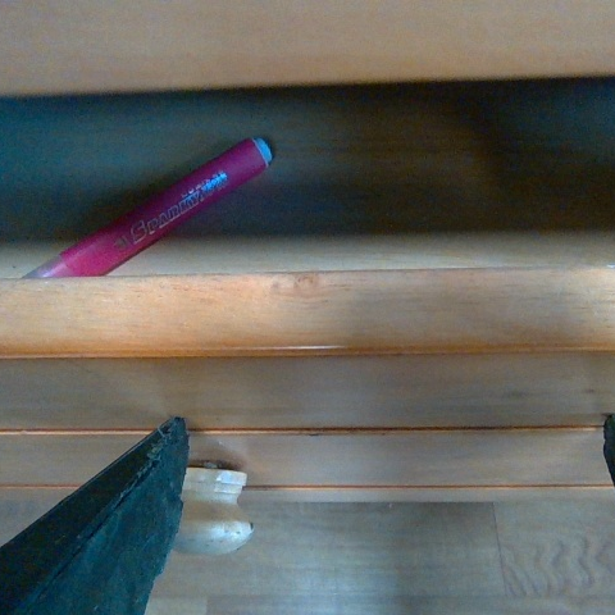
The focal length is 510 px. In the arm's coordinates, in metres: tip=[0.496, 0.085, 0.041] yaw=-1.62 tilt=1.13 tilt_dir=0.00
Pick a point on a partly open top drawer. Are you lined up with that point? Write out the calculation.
Partly open top drawer: at (320, 315)
Where the gripper would land if lowered straight down: (385, 428)
Error right in the picture ≈ -0.008 m
Error up in the picture ≈ 0.004 m
Picture right, in the arm's axes = (cos(yaw), sin(yaw)) = (cos(-1.62), sin(-1.62)) = (-0.049, -0.999)
Picture up, in the arm's axes = (-sin(yaw), cos(yaw)) = (0.999, -0.049)
Move = error right * picture right + error up * picture up = -0.008 * (-0.049, -0.999) + 0.004 * (0.999, -0.049) = (0.004, 0.008) m
Target = tip + move = (0.496, 0.085) + (0.004, 0.008) = (0.500, 0.093) m
Length of the move = sqrt(0.004^2 + 0.008^2) = 0.009 m
Lined up (within 0.02 m)? 0.009 < 0.02, so yes
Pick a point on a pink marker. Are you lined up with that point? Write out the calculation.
Pink marker: at (149, 221)
Where the gripper would land if lowered straight down: (385, 428)
Error right in the picture ≈ -0.098 m
Error up in the picture ≈ 0.115 m
Picture right, in the arm's axes = (cos(yaw), sin(yaw)) = (cos(-1.62), sin(-1.62)) = (-0.049, -0.999)
Picture up, in the arm's axes = (-sin(yaw), cos(yaw)) = (0.999, -0.049)
Move = error right * picture right + error up * picture up = -0.098 * (-0.049, -0.999) + 0.115 * (0.999, -0.049) = (0.120, 0.092) m
Target = tip + move = (0.496, 0.085) + (0.120, 0.092) = (0.616, 0.177) m
Length of the move = sqrt(0.120^2 + 0.092^2) = 0.151 m
Lined up (within 0.02 m)? 0.151 >= 0.02, so no
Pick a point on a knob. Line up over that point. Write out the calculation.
Knob: at (215, 510)
Where the gripper would land if lowered straight down: (385, 428)
Error right in the picture ≈ -0.036 m
Error up in the picture ≈ -0.012 m
Picture right, in the arm's axes = (cos(yaw), sin(yaw)) = (cos(-1.62), sin(-1.62)) = (-0.049, -0.999)
Picture up, in the arm's axes = (-sin(yaw), cos(yaw)) = (0.999, -0.049)
Move = error right * picture right + error up * picture up = -0.036 * (-0.049, -0.999) + (-0.012) * (0.999, -0.049) = (-0.010, 0.037) m
Target = tip + move = (0.496, 0.085) + (-0.010, 0.037) = (0.486, 0.122) m
Length of the move = sqrt((-0.010)^2 + 0.037^2) = 0.038 m
Lined up to begin with (within 0.02 m)? 0.038 >= 0.02, so no
